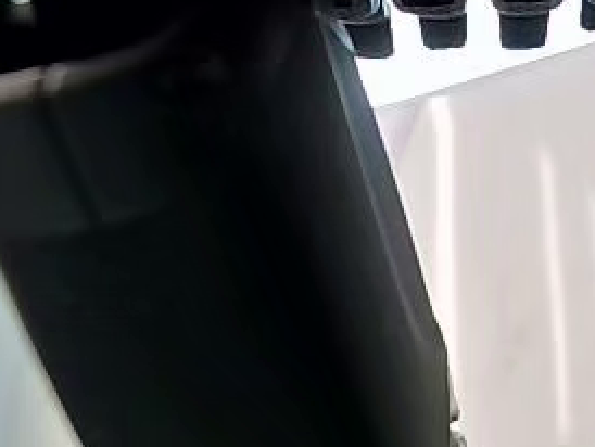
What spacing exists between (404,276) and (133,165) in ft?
0.11

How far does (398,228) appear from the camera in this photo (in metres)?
0.08

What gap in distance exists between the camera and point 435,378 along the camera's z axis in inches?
3.16

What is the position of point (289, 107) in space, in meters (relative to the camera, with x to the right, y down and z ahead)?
(-0.001, -0.010, 0.061)

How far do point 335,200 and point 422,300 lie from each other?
27 mm

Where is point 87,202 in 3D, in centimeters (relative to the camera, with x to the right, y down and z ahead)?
(-1.5, -0.2, 5.4)

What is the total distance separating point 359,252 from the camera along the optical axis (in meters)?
0.07

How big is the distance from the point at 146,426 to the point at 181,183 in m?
0.02

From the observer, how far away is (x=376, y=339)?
68mm

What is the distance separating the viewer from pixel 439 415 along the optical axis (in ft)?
0.26

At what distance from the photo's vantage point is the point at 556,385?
0.88 metres

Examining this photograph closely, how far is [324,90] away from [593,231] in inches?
36.79

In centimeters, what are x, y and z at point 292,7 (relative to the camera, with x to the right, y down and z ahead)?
(0.0, -2.1, 6.4)

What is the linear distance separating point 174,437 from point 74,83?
32 millimetres

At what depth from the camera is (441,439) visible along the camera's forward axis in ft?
0.26

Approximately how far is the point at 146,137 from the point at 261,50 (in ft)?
0.04

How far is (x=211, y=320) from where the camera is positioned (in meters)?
0.06

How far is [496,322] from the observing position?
0.98m
